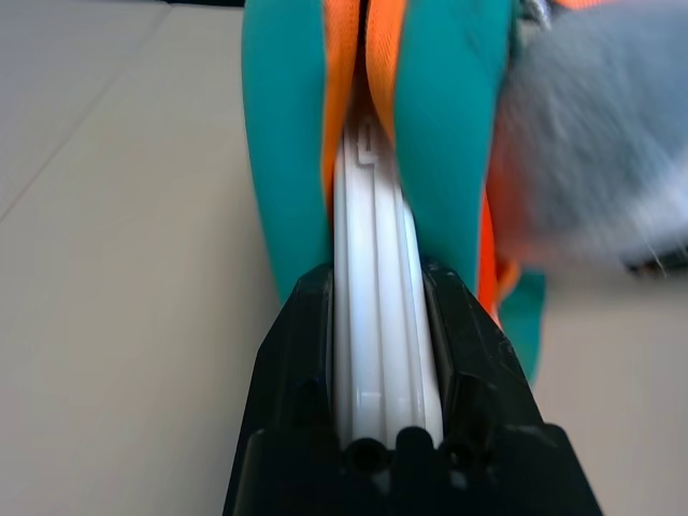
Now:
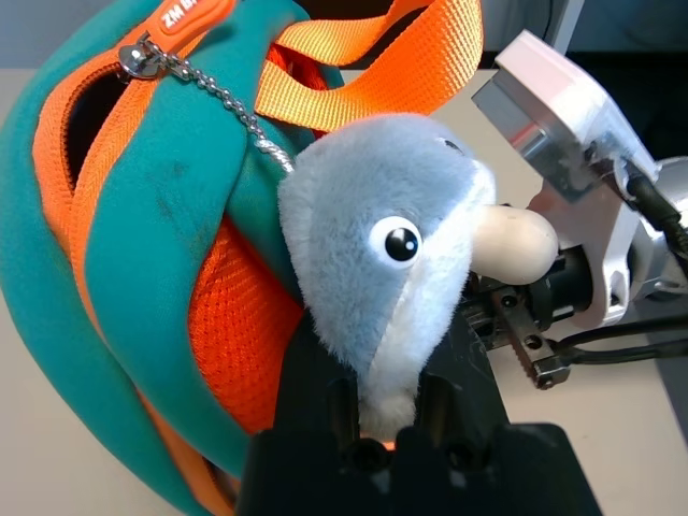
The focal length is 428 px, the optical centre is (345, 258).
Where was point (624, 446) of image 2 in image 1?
[669, 378]
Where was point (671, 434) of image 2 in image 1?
out of view
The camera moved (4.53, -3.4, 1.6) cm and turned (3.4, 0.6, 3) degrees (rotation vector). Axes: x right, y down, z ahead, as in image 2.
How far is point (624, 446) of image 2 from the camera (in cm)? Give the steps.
Match in image 1: (669, 378)
Lens distortion: small
With the camera's turn undone = (669, 378) rotated by (-3.4, -0.6, -3) degrees = (674, 387)
Shift in y = 387 − 446 = -59 px
Pixels from centre = 387 − 258 = 129 px
Depth = (focal length × move down − pixels from centre × move ahead) ÷ shift = (428 × (-3.4) − 129 × 1.6) ÷ (-59) = (-1455.2 − 206.4) ÷ (-59) = -1661.6 ÷ (-59) = 28.2 cm
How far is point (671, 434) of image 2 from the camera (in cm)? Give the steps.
Match in image 1: out of view, so can't triangulate
Depth by eye ≈ 28.1 cm
